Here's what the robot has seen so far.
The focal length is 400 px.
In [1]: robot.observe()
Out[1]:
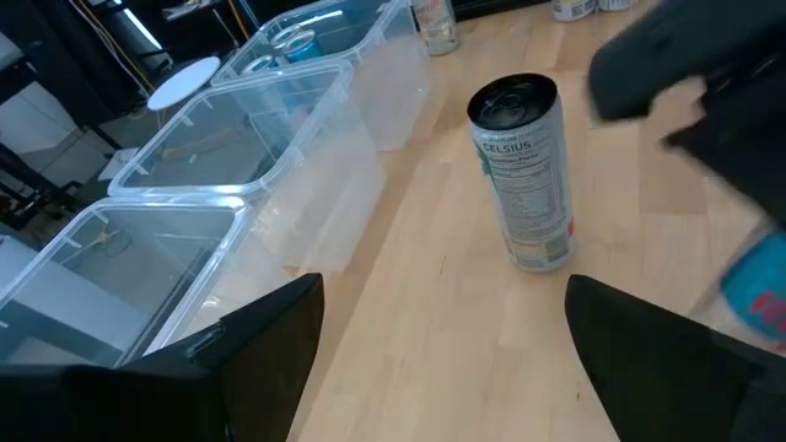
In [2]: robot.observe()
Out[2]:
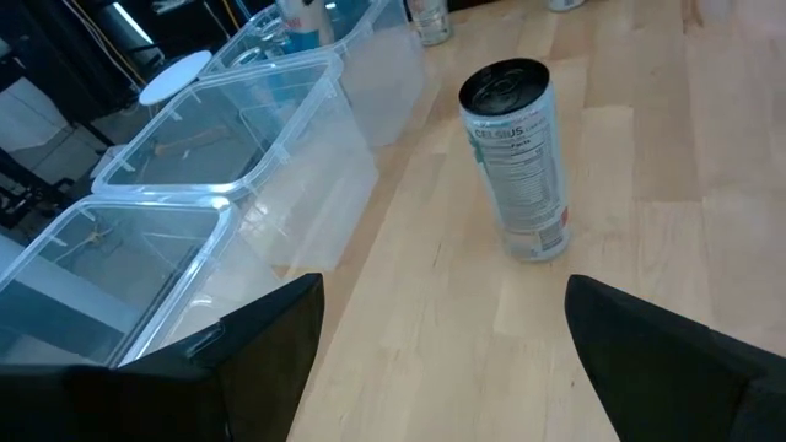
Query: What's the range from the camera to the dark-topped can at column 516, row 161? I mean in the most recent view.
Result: Approx. 9.8 in
